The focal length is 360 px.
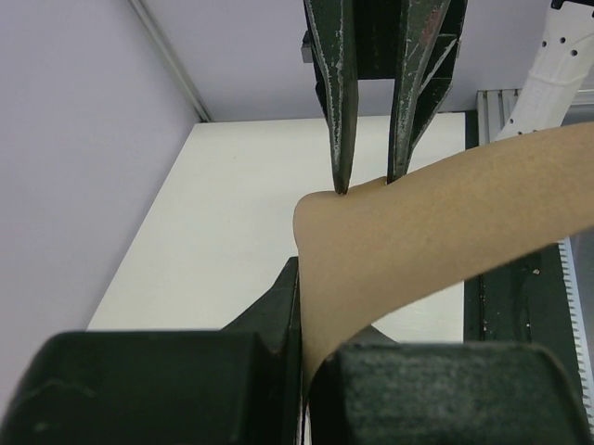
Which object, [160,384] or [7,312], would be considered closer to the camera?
[160,384]

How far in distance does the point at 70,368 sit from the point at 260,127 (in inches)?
37.65

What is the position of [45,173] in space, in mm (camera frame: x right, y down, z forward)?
(-464, -89, 648)

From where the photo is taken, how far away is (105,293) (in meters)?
0.769

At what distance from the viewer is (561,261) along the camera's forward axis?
0.561m

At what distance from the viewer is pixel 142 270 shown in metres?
0.777

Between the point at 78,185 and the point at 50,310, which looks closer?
the point at 50,310

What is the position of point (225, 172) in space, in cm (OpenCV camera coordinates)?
(-18.7, -12.2, 88.5)

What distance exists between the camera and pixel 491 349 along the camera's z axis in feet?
0.108

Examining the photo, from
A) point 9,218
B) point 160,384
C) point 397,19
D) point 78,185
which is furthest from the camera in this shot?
point 78,185

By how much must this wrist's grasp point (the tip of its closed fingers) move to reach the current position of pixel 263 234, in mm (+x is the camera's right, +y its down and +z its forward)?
(-80, 4, 599)

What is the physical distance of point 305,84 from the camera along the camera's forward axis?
904mm

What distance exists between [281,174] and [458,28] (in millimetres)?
683

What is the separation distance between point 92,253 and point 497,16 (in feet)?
3.042

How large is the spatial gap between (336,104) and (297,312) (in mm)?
85

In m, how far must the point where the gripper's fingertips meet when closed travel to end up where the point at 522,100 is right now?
0.471

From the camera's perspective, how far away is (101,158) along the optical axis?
2.481 ft

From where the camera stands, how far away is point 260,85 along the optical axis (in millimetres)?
940

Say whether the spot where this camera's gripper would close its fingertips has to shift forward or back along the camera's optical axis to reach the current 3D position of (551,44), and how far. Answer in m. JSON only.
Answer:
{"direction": "forward", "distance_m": 0.268}

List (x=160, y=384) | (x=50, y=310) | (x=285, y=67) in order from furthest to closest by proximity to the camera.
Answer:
(x=285, y=67)
(x=50, y=310)
(x=160, y=384)

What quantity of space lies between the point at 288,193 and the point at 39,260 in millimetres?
486

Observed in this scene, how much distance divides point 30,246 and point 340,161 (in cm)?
69.5

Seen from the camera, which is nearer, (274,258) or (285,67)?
(274,258)

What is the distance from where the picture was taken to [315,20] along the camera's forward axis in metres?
0.136

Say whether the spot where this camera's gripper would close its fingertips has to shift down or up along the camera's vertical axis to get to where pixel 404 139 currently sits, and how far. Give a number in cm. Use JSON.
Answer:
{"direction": "up", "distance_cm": 5.0}

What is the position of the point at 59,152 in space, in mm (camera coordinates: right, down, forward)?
(-453, -132, 672)

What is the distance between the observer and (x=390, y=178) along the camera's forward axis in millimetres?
137
